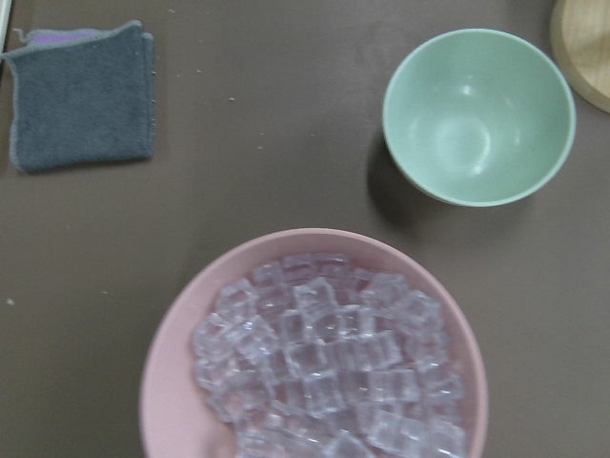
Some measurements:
> ok so the point at (572, 363) and the point at (229, 18), which one is further away from the camera in this shot
the point at (229, 18)
> I'm trying to figure out if the point at (538, 61) or the point at (139, 196) is closer to the camera. Which?
the point at (538, 61)
> Report the point-to-point distance between the point at (538, 61) and the point at (36, 380).
about 0.469 metres
> How far does the point at (323, 254) lie from the point of view of this shot?
about 0.306 metres
> Find the distance between the point at (516, 66) and the camera.
about 0.336 metres
> Give the 3D distance separating the point at (139, 196) and the point at (229, 18).
about 0.182 metres
> the depth at the point at (36, 380)?
about 0.365 metres
